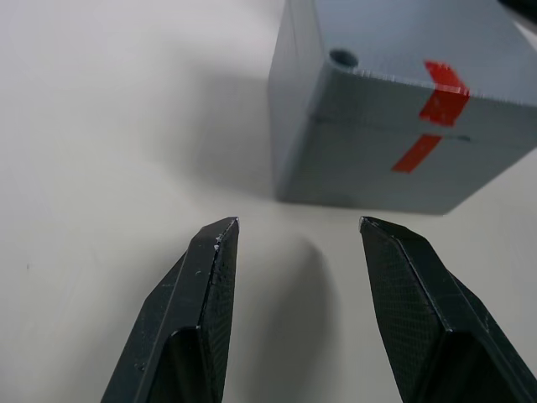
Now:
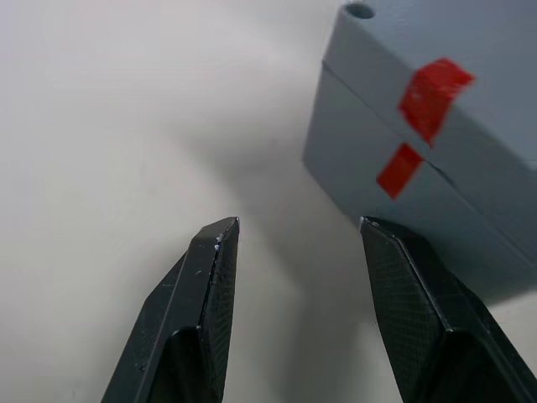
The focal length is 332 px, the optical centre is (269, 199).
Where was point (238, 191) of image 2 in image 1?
[204, 147]
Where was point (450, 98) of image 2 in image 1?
moved
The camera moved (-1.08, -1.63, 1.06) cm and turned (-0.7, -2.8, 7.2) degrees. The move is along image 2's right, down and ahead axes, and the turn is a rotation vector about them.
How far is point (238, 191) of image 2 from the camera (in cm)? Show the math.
In image 1: (204, 147)
Lens distortion: small
Without the rotation = (204, 147) rotated by (0.7, 2.8, -7.2) degrees = (214, 151)
Parallax in y = 151 - 191 = -40 px
Pixels from centre = 151 - 199 = -48 px
Depth = (focal length * move down - pixels from centre * move ahead) / parallax = (332 * (-1.63) - (-48) * 1.06) / (-40) = (-541.16 - (-50.88)) / (-40) = -490.28 / (-40) = 12.3 cm
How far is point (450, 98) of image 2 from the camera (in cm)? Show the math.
In image 1: it moved, so can't triangulate
Depth ≈ 6.4 cm
